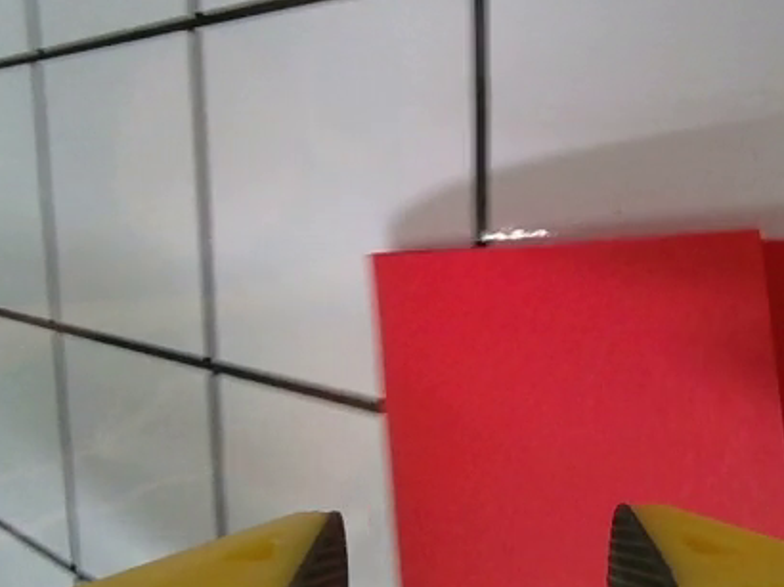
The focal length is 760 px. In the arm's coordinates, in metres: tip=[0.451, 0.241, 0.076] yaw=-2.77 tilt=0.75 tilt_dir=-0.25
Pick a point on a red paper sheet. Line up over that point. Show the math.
Red paper sheet: pixel (570, 379)
Spot straight below the gripper: (646, 449)
Offset right in the picture: about -0.014 m
Offset up in the picture: about 0.011 m
Picture right, in the arm's axes = (cos(yaw), sin(yaw)) = (cos(-2.77), sin(-2.77)) = (-0.932, -0.363)
Picture up, in the arm's axes = (-sin(yaw), cos(yaw)) = (0.363, -0.932)
Move = offset right * picture right + offset up * picture up = -0.014 * (-0.932, -0.363) + 0.011 * (0.363, -0.932) = (0.017, -0.005) m
New position = tip + move = (0.451, 0.241) + (0.017, -0.005) = (0.468, 0.236) m
Length of the move = sqrt(0.017^2 + (-0.005)^2) = 0.018 m
Lined up before the move (within 0.02 m)? 0.018 < 0.02, so yes
